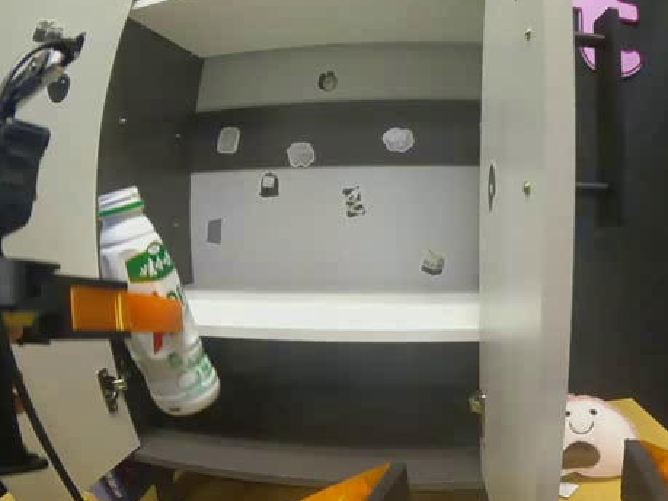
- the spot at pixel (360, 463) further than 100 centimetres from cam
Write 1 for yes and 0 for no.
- 0
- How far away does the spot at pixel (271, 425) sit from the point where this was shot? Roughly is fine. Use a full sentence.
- The spot at pixel (271, 425) sits 73 centimetres from the camera.
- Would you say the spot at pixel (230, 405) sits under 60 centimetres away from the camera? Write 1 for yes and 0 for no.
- 0
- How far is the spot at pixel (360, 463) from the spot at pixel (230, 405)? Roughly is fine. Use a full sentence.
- As the crow flies, the spot at pixel (360, 463) to the spot at pixel (230, 405) is 31 centimetres.
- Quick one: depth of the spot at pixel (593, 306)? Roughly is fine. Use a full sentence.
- In camera coordinates, the spot at pixel (593, 306) has a depth of 87 centimetres.
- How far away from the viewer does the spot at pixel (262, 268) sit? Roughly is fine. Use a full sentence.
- Measured from the camera, the spot at pixel (262, 268) is 83 centimetres away.
